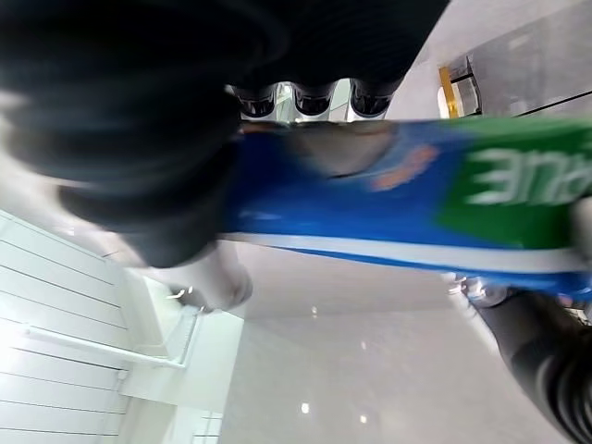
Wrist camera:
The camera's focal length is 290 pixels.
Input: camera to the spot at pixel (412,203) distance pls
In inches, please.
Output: 3.3
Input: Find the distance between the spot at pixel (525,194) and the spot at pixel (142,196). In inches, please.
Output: 3.8
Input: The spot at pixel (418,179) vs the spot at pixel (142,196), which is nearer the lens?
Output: spot at pixel (142,196)
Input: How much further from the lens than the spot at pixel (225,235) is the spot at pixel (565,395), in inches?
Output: 6.7
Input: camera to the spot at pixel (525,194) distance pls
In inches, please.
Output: 3.1
